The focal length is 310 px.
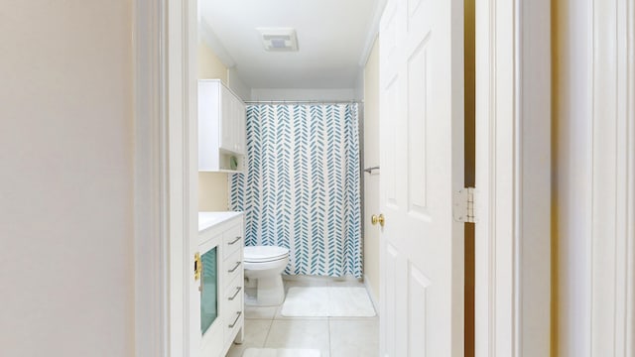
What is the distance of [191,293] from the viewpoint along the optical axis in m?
0.75

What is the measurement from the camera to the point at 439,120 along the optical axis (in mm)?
848

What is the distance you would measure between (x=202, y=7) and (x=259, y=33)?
476 millimetres

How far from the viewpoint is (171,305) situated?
25.3 inches

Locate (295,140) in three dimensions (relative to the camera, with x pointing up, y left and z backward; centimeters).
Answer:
(38, 22, -307)

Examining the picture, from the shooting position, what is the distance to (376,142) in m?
2.60

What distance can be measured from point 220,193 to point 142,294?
7.65 feet

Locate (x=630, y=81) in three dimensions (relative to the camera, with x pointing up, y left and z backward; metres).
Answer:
(0.14, -0.46, -0.45)

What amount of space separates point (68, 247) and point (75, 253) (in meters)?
0.02

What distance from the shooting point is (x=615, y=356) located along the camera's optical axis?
47 centimetres

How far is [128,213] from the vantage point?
0.62m

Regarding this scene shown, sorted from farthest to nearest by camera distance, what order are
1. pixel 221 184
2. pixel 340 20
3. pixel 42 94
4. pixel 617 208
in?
pixel 221 184, pixel 340 20, pixel 42 94, pixel 617 208

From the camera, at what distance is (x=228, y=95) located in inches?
99.9

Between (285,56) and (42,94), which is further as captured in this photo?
(285,56)

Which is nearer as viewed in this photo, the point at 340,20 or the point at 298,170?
the point at 340,20

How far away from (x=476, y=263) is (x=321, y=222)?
7.81 ft

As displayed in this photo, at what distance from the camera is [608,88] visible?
48cm

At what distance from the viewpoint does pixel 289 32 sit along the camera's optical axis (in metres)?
2.51

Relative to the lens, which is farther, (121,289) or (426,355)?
(426,355)

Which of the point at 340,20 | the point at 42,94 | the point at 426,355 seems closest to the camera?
the point at 42,94

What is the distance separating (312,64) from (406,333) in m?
2.76

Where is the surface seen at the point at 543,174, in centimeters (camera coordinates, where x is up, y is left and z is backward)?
(1, -43, -59)

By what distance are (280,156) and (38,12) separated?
252cm
